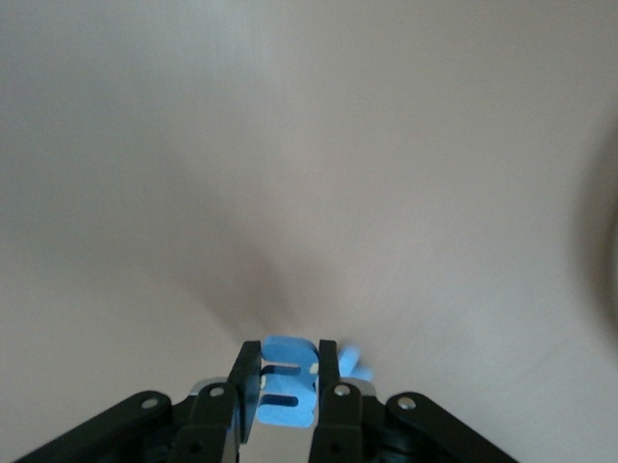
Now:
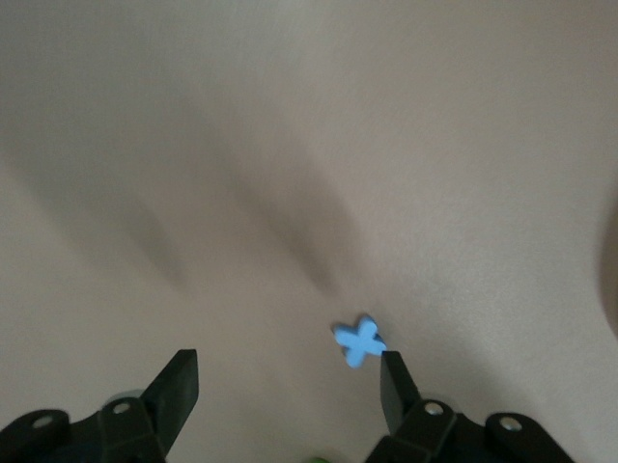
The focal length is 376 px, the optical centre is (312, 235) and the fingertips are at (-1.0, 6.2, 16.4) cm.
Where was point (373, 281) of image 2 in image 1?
[351, 310]
